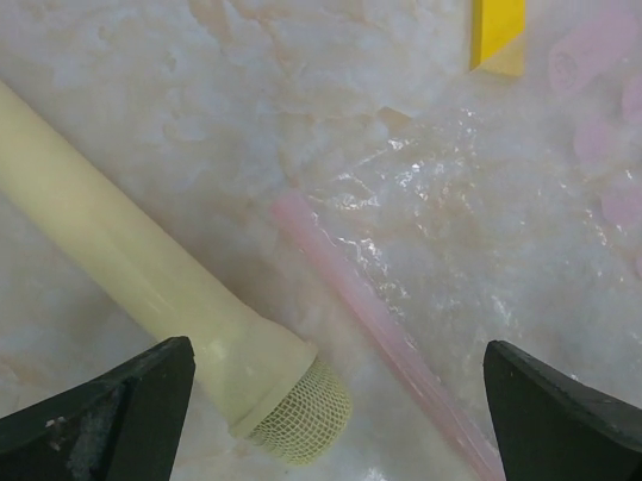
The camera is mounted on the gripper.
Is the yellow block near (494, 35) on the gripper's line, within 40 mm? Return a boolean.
false
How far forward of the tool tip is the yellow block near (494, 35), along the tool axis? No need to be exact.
190 mm.
